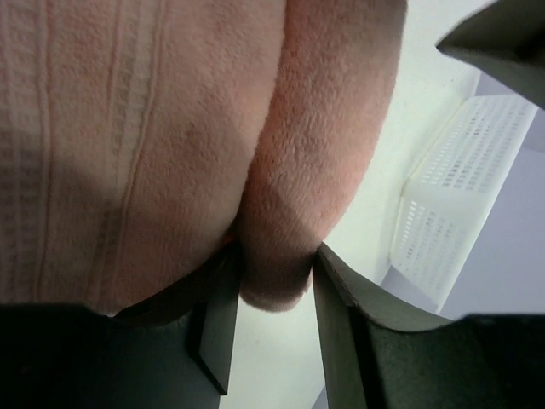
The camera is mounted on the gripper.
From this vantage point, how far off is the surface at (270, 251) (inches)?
5.0 inches or so.
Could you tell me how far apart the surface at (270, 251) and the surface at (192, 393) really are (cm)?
Roughly 6.1 centimetres in a straight line.
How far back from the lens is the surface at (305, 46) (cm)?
About 9.6 centimetres from the camera.
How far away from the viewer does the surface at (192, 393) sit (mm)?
About 76 millimetres from the camera.
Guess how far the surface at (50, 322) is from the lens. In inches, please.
I'd estimate 1.3 inches.
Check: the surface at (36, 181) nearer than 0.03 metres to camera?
No.
